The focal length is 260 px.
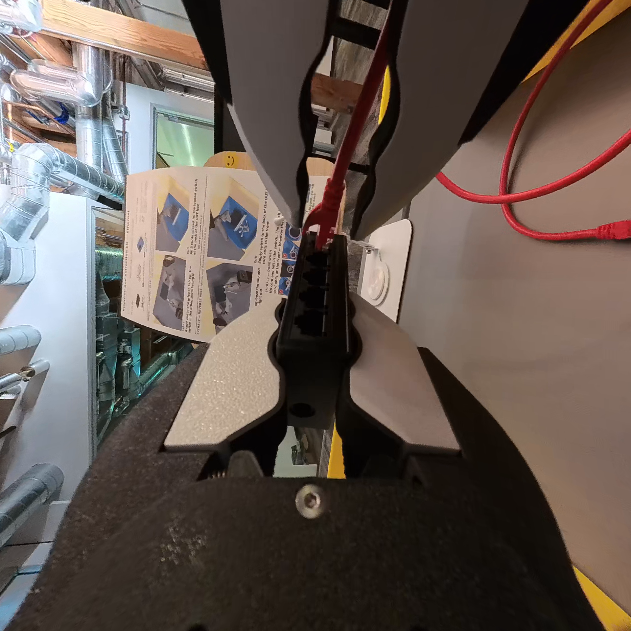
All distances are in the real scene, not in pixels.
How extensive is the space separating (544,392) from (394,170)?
0.778 ft

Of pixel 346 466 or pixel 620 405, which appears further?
pixel 346 466

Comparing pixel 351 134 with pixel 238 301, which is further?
pixel 238 301

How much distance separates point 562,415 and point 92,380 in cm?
337.5

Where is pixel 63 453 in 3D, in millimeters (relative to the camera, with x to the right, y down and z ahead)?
(-2441, 1336, 2565)

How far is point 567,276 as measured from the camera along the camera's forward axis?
212mm

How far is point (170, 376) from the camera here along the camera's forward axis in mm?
80

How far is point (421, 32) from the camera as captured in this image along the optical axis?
0.208 feet

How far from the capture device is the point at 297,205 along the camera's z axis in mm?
108

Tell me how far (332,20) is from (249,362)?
9.2cm

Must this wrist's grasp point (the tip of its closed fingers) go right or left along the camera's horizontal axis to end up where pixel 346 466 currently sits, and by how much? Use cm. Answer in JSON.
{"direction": "right", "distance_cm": 4.1}

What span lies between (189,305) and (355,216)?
41.2cm

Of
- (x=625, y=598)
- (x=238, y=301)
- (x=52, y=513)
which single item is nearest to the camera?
(x=625, y=598)

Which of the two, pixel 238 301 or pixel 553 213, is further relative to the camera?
pixel 238 301

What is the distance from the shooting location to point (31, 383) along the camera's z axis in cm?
240.6

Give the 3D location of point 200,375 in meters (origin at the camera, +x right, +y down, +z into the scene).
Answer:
(-0.035, 0.018, 0.080)

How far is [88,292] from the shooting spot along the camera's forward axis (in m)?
2.395

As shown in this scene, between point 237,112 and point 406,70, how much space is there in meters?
0.050

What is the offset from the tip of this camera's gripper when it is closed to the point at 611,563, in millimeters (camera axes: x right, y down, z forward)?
(194, 170, 29)

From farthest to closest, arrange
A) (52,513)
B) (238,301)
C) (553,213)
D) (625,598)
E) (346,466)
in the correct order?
(52,513)
(238,301)
(346,466)
(553,213)
(625,598)

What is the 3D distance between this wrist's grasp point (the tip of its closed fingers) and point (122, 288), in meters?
0.575

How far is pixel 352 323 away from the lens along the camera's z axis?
106 millimetres

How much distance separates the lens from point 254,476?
0.056m

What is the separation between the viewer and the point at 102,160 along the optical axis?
279.2 centimetres

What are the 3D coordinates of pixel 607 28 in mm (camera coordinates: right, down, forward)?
(221, -217, 200)

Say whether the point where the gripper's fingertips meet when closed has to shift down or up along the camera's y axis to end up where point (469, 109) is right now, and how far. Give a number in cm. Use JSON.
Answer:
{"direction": "up", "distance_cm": 5.0}

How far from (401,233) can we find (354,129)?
1.278ft
